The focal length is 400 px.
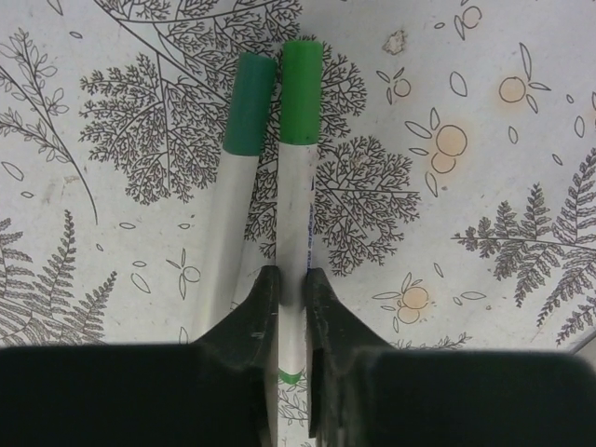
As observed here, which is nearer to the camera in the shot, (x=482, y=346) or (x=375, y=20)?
(x=375, y=20)

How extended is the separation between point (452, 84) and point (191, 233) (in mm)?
103

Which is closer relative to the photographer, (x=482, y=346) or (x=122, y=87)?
(x=122, y=87)

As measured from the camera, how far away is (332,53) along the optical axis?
127 mm

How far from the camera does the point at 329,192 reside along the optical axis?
142mm

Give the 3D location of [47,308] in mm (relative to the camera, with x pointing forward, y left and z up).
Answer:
(160, 101, -34)

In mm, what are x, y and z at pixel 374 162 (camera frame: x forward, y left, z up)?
(138, -26, 21)

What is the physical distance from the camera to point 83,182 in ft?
0.468

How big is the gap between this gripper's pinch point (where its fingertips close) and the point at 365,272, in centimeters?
2.7

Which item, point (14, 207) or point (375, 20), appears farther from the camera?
point (14, 207)

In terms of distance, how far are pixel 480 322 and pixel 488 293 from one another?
0.013m

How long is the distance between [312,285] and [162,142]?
70 mm

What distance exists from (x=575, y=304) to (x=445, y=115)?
0.091m

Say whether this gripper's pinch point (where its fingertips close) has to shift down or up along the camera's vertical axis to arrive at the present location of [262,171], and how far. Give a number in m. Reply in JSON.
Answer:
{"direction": "up", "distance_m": 0.038}

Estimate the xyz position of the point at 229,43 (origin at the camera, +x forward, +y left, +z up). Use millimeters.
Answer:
(127, 22, 57)

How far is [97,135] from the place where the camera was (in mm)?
137

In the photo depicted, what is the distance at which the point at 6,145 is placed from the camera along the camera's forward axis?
139 mm

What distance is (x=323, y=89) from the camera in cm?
13.1

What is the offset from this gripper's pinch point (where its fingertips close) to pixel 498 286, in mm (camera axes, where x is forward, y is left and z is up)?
(3, -77, -4)

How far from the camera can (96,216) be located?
0.481 feet

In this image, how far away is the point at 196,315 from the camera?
157 millimetres

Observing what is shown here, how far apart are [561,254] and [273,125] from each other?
0.376 feet

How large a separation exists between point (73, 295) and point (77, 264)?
1.4 centimetres

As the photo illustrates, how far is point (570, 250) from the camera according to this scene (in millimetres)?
146

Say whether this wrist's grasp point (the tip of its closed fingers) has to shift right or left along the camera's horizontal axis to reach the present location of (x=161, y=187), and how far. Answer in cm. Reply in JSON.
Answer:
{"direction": "left", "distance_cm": 4.7}
